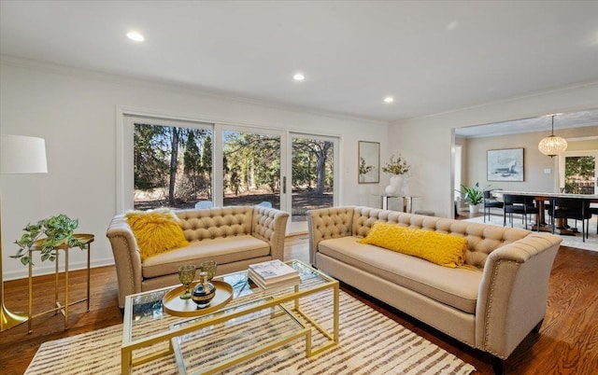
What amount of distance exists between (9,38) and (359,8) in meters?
3.15

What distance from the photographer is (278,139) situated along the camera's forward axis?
190 inches

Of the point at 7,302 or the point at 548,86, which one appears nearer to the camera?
the point at 7,302

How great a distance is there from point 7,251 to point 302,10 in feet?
12.9

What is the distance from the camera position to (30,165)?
6.53 ft

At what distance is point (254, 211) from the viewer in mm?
3398

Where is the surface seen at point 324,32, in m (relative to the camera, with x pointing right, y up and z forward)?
(0.23, 1.37, 2.38)

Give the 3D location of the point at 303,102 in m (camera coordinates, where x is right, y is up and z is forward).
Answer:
(0.07, 1.46, 4.62)

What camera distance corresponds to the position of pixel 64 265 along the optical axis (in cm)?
330

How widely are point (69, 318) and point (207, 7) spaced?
272 centimetres

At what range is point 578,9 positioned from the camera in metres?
2.04

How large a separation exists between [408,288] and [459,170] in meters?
7.71

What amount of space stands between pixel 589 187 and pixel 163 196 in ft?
32.6

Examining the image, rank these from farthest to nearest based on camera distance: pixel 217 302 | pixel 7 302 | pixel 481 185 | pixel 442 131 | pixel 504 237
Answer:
pixel 481 185, pixel 442 131, pixel 7 302, pixel 504 237, pixel 217 302

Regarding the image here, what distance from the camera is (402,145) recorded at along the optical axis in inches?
240

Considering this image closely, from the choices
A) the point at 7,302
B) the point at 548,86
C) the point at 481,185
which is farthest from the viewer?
the point at 481,185

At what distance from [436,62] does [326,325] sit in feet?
9.58

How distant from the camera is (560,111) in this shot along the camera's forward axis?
12.7 feet

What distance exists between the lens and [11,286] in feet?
9.30

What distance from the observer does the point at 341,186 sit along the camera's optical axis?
5574mm

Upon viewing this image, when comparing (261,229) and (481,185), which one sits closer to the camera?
(261,229)

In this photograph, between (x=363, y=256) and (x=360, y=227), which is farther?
(x=360, y=227)

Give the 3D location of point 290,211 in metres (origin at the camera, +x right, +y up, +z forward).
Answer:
(-0.16, -0.44, 5.02)
